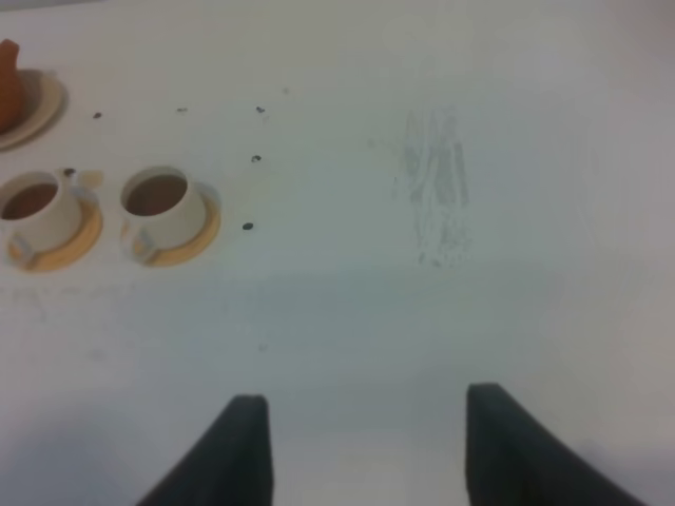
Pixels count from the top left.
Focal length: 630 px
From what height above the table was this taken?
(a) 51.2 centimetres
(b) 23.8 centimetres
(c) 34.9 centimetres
(c)

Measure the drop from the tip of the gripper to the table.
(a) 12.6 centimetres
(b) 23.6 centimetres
(b)

